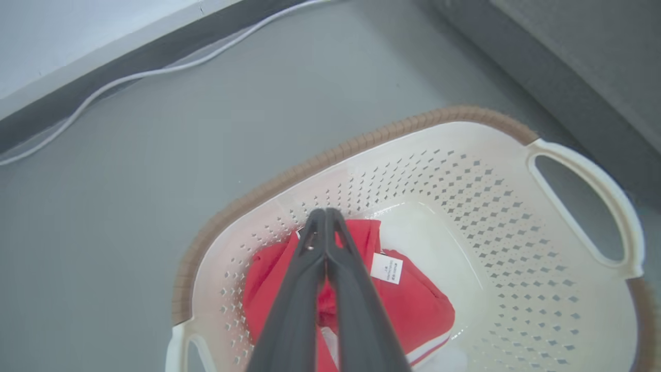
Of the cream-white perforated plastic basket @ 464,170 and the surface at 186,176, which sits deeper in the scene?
The surface at 186,176

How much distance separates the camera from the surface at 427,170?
26.6 centimetres

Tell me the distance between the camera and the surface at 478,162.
23.1 centimetres

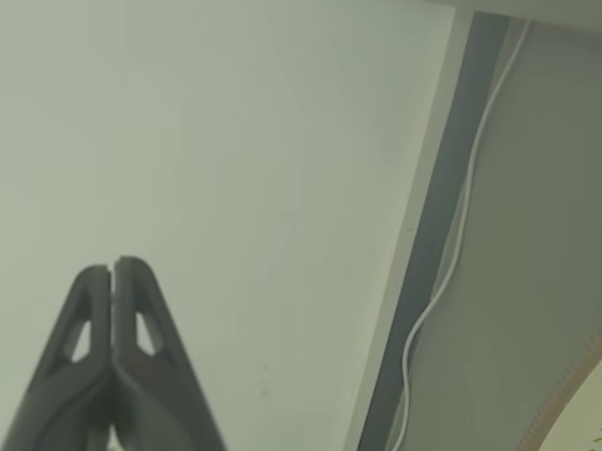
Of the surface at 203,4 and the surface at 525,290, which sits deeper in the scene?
The surface at 525,290

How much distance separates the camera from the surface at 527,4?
29.2 centimetres

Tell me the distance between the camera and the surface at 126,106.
63.8 centimetres

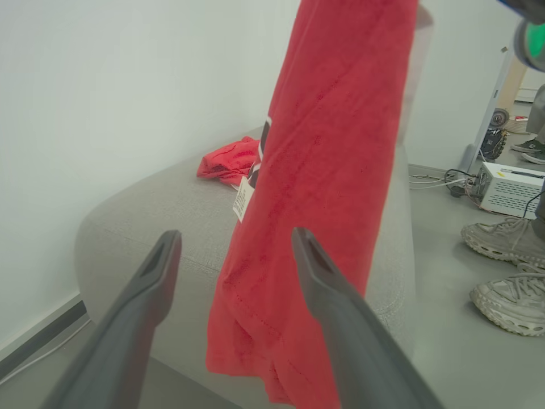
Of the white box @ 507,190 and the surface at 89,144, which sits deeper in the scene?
The white box @ 507,190

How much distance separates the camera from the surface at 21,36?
39.6 centimetres

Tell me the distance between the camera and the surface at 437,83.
142.8 centimetres

